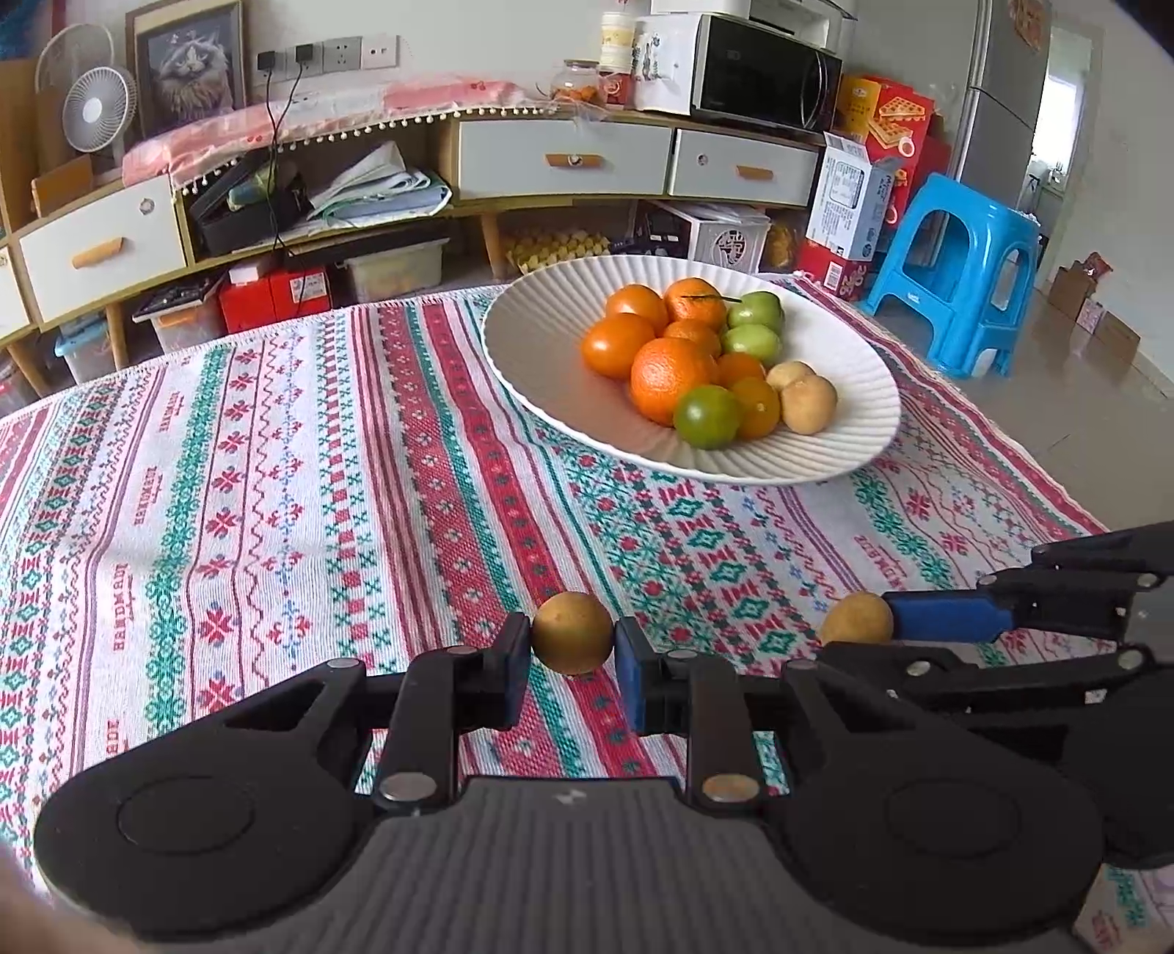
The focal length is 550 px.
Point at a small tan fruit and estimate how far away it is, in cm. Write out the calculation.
Position in the image: (573, 632)
Opposite edges: (573, 591), (573, 676)
Span in pixels = 676 − 591 = 85 px
Actual span ≈ 2.3 cm
Distance from the camera = focal length × actual span / span in pixels = 550 × 2.3 / 85 = 14.9 cm
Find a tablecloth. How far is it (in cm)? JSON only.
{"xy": [257, 478], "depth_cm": 22.1}
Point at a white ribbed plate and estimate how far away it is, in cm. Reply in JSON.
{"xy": [543, 366], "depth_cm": 25.2}
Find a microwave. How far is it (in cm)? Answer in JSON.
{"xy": [763, 74], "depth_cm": 90.9}
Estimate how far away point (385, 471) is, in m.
0.222
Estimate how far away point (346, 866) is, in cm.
4.4
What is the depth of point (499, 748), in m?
0.151
